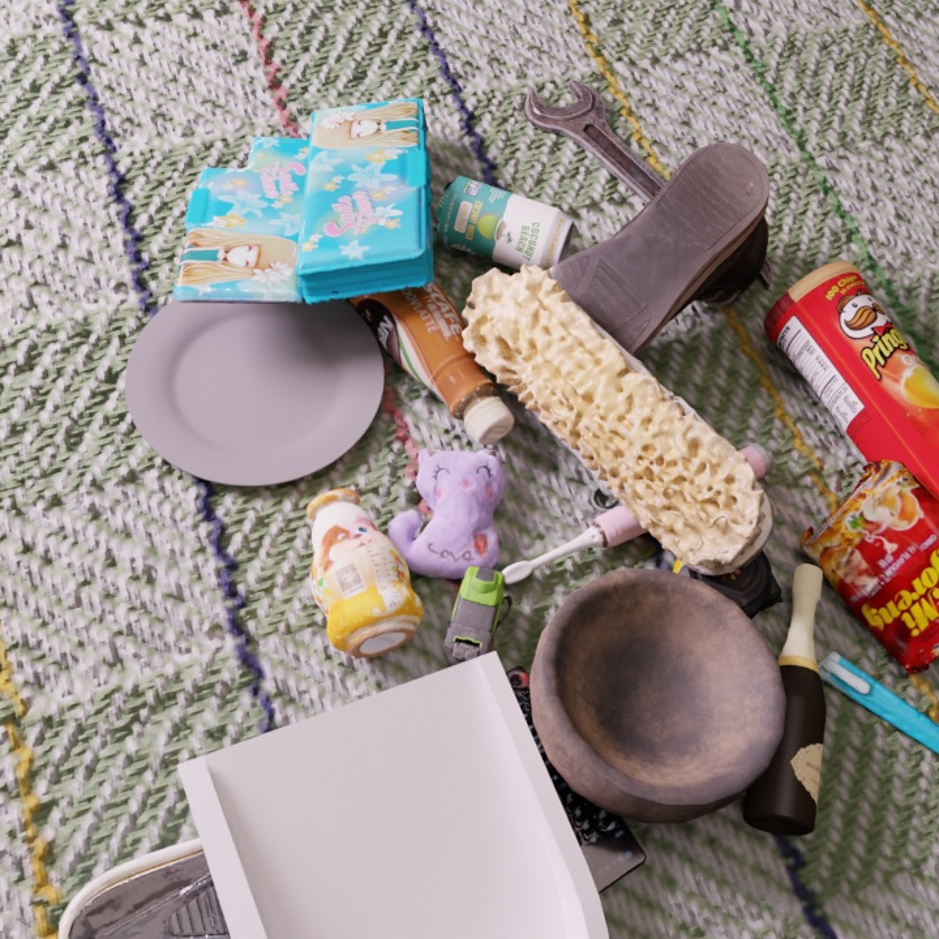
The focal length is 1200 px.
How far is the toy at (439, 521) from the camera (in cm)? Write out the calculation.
Opposite edges: (446, 450), (446, 578)
Physical size ≈ 8.9 cm
Apparent size = 578 - 450 = 128 px
Distance from the camera = focal length · physical size / apparent size = 1200 · 8.9 / 128 = 83.4 cm
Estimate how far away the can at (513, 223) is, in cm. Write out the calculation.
Opposite edges: (438, 206), (563, 249)
Physical size ≈ 10.4 cm
Apparent size = √((563 - 438)² + (249 - 206)²) = 132 px
Distance from the camera = focal length · physical size / apparent size = 1200 · 10.4 / 132 = 94.5 cm
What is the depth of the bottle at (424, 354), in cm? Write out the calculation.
Opposite edges: (392, 291), (501, 439)
Physical size ≈ 13.4 cm
Apparent size = √((501 - 392)² + (439 - 291)²) = 184 px
Distance from the camera = focal length · physical size / apparent size = 1200 · 13.4 / 184 = 87.4 cm
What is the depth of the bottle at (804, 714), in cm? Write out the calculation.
Opposite edges: (815, 564), (775, 834)
Physical size ≈ 18.3 cm
Apparent size = √((815 - 775)² + (834 - 564)²) = 273 px
Distance from the camera = focal length · physical size / apparent size = 1200 · 18.3 / 273 = 80.4 cm
